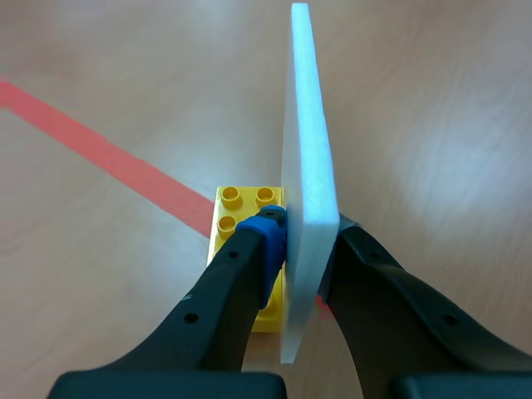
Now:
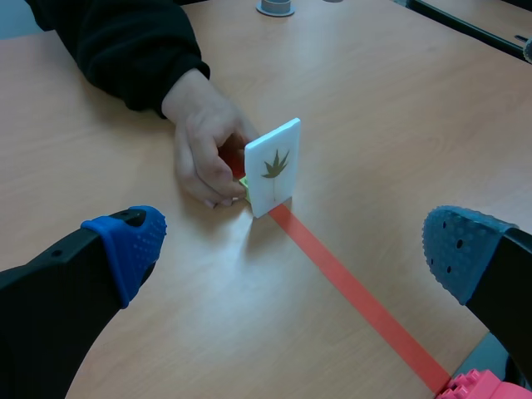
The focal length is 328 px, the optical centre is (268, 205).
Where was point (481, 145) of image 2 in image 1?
[465, 37]
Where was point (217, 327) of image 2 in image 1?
out of view
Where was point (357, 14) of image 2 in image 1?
out of view
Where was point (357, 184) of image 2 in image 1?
hidden
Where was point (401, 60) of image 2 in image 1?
out of view
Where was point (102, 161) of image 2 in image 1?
out of view
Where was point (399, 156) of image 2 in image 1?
[362, 82]
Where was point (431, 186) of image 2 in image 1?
[422, 110]
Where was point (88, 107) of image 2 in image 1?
out of view
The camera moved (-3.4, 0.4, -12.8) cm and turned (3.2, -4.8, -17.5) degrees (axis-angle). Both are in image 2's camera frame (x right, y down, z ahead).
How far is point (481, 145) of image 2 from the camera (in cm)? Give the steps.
Match in image 1: (465, 37)
Lens distortion: small
With the camera's turn undone = (465, 37) rotated by (-3.2, 4.8, 17.5) degrees = (541, 123)
Disparity in x = 541 - 481 = 60 px
Pixels from centre = 541 - 268 = 273 px
Depth = (focal length · move right - pixels from centre · move ahead) / disparity = (328 · (-3.4) - 273 · (-12.8)) / 60 = (-1115.2 - (-3494.4)) / 60 = 2379.2 / 60 = 39.7 cm
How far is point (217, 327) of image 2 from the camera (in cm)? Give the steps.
Match in image 1: out of view, so can't triangulate
Estimated depth ≈ 25.1 cm
